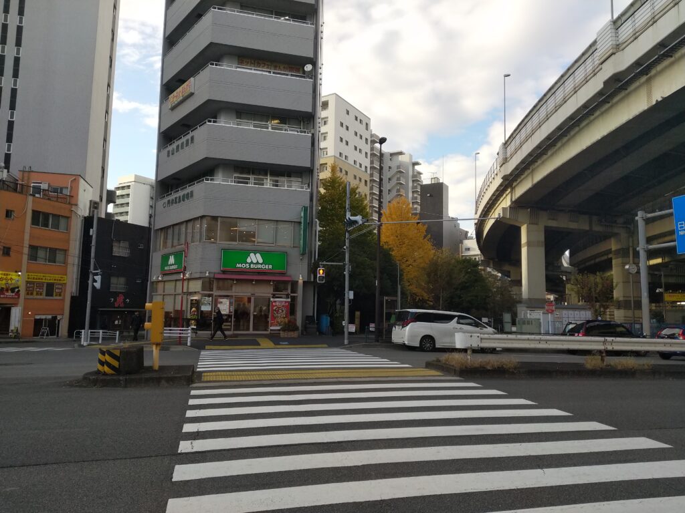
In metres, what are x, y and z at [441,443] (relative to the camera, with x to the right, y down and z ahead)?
(1.24, 2.36, 6.20)

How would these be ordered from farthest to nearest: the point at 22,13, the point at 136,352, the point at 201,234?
the point at 22,13 > the point at 201,234 > the point at 136,352

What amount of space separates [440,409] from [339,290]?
27391mm

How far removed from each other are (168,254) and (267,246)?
771cm

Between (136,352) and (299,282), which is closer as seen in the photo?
(136,352)

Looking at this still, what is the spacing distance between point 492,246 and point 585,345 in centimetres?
5205

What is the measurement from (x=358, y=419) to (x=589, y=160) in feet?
89.7

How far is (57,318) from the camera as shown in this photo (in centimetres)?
4119

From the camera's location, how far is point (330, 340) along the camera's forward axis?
92.2ft

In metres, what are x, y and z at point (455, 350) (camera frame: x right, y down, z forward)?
(5.08, 4.24, 22.19)

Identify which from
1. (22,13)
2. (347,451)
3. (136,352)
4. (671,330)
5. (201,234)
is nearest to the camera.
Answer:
(347,451)

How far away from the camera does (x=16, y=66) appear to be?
58.1 meters

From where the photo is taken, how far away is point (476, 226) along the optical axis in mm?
56938

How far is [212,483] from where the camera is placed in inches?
188

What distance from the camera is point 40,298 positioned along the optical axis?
39.8 meters

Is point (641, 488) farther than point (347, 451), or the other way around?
point (347, 451)

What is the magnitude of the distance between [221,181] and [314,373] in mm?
23001

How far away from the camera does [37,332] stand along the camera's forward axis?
131 feet

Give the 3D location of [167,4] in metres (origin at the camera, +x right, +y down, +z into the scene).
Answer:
(-14.57, -21.03, 41.00)

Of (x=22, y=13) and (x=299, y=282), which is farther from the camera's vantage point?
(x=22, y=13)

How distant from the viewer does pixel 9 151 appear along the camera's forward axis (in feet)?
185

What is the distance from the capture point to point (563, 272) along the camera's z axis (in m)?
78.7

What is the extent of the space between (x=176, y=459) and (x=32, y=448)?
75.2 inches
